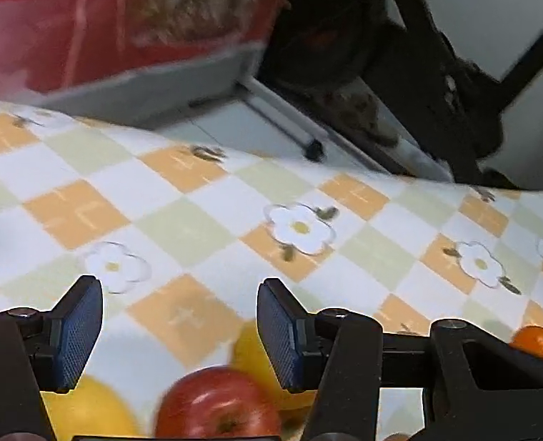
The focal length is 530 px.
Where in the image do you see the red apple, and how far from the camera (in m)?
(218, 402), 0.231 m

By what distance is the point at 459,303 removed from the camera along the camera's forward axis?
1.385 ft

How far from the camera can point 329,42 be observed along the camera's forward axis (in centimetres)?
133.8

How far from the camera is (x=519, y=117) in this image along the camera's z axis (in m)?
1.386

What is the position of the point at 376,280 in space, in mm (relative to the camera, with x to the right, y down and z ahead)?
(83, 47, 411)

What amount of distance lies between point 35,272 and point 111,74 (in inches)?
29.99

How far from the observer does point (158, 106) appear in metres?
1.169

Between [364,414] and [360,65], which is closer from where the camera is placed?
[364,414]

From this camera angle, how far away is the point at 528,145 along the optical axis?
1.400 m

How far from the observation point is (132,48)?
982mm

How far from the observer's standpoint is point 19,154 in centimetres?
37.8

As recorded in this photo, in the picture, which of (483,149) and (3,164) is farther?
(483,149)

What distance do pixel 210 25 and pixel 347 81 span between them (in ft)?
1.400

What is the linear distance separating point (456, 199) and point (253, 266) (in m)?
0.268

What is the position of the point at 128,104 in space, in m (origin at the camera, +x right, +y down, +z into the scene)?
(-0.300, -0.245, 1.088)

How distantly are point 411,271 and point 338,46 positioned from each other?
1.024 meters

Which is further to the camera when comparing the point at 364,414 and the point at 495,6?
the point at 495,6

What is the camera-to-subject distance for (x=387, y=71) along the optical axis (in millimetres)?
1307
